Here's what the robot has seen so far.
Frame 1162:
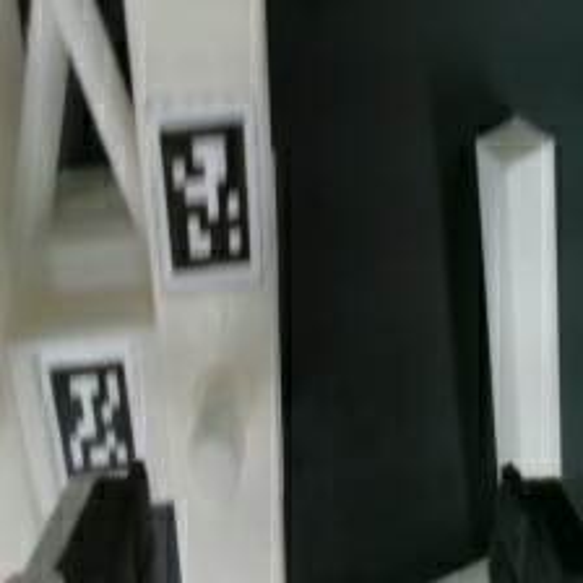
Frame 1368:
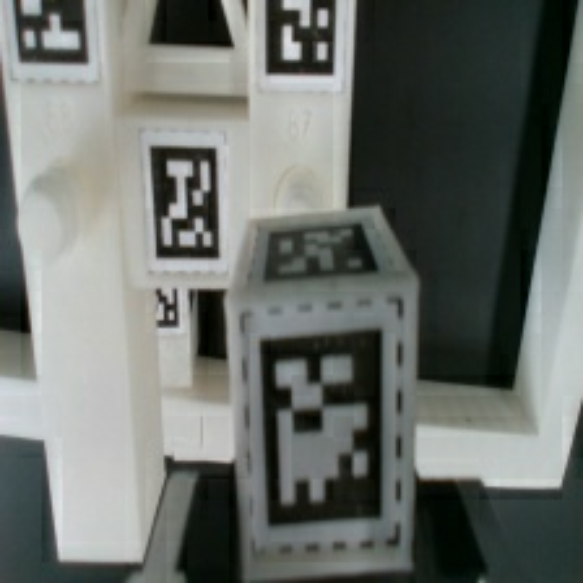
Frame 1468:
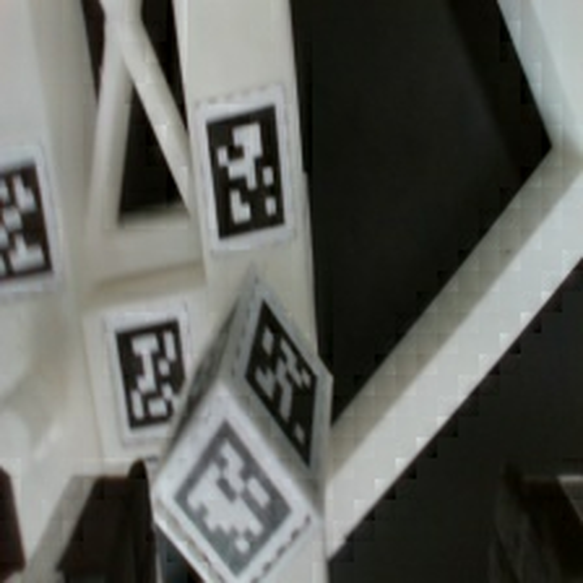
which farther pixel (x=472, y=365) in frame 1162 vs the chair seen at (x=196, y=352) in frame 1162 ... pixel (x=472, y=365) in frame 1162
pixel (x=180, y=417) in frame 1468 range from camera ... 10 centimeters
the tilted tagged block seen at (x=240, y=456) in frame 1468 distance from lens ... 9 centimeters
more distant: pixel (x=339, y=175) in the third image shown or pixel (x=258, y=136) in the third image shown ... pixel (x=339, y=175) in the third image shown
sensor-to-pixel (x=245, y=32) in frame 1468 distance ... 11 centimeters
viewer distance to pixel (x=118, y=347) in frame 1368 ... 14 centimeters
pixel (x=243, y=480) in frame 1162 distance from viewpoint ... 12 centimeters
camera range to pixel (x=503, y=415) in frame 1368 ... 24 centimeters
